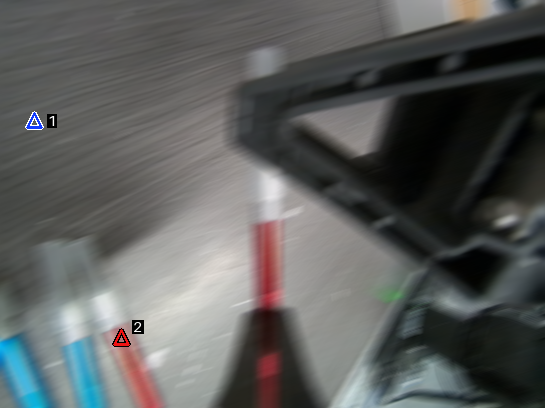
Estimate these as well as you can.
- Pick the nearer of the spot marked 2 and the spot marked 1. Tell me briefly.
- The spot marked 1 is closer.
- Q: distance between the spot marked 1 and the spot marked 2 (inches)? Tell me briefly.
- Approximately 4.5 inches.
